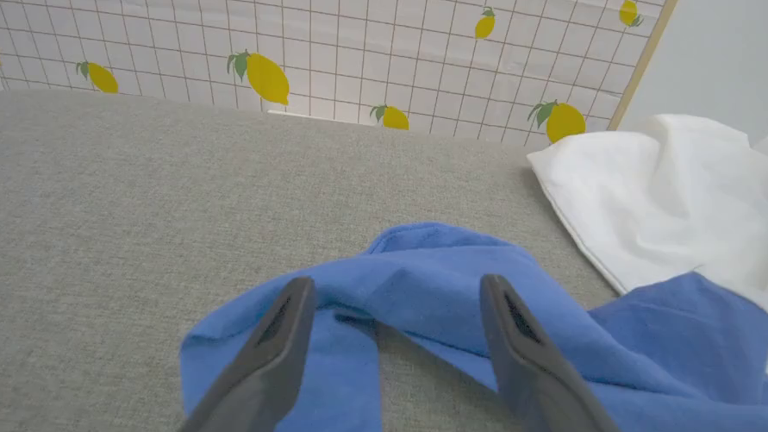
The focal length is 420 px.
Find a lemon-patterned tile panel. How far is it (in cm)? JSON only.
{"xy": [349, 34], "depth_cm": 74.3}
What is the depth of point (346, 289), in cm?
15.3
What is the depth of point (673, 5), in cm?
66.6
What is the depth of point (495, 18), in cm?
70.9
